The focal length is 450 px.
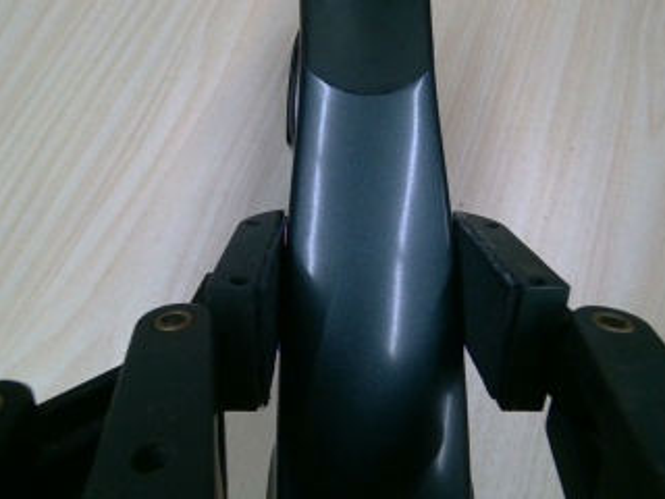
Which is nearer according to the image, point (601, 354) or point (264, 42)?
point (601, 354)

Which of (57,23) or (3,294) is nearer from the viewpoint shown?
(3,294)

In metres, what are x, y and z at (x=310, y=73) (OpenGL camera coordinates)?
(-0.005, 0.041, -0.105)

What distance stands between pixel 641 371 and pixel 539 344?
18mm

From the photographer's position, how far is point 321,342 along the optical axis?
9.1cm

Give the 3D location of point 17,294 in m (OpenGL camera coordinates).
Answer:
(-0.118, -0.017, -0.170)

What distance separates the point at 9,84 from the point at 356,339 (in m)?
0.21

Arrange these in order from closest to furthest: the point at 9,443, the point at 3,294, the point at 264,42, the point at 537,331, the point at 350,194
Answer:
the point at 9,443, the point at 537,331, the point at 350,194, the point at 3,294, the point at 264,42

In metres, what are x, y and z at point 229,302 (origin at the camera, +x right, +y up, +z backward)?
(-0.017, -0.009, -0.076)

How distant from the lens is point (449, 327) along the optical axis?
9.4 cm

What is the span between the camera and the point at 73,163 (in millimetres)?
188

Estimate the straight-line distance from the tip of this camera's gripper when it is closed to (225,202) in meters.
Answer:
0.09

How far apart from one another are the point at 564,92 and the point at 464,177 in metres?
0.06

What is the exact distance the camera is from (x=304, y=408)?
0.09 m

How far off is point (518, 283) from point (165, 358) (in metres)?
0.06

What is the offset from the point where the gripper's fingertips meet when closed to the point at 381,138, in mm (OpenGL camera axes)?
(-1, 27, 12)

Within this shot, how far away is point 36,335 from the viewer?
16.5cm

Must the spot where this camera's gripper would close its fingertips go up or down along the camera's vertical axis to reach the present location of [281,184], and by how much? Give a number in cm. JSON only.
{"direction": "up", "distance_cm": 2.9}

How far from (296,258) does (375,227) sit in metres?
0.02

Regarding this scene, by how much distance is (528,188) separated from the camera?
0.598ft

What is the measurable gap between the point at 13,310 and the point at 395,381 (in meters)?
0.15

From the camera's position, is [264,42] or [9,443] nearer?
[9,443]

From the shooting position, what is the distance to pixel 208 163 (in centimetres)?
18.7

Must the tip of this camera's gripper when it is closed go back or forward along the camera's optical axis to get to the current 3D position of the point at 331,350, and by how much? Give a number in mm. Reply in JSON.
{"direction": "back", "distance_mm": 21}

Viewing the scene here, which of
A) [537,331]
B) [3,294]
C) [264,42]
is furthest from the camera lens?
[264,42]

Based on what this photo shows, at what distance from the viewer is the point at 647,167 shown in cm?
18.5

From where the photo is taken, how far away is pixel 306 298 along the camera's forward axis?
0.09m
